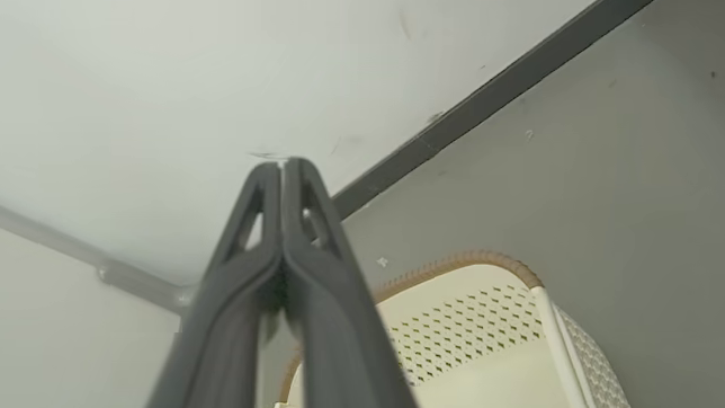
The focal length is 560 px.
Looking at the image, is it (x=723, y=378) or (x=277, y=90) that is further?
(x=277, y=90)

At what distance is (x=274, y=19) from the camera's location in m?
0.565

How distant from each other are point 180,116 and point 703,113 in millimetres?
527

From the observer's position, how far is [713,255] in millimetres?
493

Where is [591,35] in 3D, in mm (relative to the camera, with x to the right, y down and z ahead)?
(243, -183, 638)

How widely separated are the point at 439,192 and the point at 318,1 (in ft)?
0.934

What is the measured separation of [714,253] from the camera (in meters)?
0.493

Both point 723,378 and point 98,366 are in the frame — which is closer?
point 723,378

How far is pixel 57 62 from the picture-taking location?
568 mm

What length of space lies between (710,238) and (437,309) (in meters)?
0.220

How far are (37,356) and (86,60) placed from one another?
1.288 ft

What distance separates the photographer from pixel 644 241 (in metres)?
0.532

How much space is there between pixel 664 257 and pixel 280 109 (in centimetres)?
40.4

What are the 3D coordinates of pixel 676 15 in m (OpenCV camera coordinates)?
(0.310, -0.191, 0.604)

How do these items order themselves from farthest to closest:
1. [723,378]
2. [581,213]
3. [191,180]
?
1. [191,180]
2. [581,213]
3. [723,378]

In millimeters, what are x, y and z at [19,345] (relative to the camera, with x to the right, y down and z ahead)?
(-436, 185, 665)

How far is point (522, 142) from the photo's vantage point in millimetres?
666

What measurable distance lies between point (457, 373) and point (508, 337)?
0.073 meters

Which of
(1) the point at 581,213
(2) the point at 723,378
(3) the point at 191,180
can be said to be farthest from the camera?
(3) the point at 191,180

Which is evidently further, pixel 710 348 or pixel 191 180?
pixel 191 180

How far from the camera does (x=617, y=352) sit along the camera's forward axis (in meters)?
0.509

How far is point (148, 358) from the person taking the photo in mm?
801

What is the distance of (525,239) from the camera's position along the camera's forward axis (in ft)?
2.006
